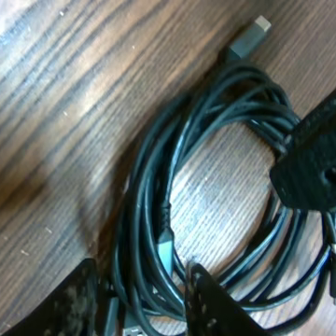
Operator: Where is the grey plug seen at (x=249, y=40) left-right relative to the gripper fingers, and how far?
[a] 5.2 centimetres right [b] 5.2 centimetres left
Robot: a
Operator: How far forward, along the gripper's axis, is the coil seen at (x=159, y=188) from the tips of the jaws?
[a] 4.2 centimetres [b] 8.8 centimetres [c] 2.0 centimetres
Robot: a
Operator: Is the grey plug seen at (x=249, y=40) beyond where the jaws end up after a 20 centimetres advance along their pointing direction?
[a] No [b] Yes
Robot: a
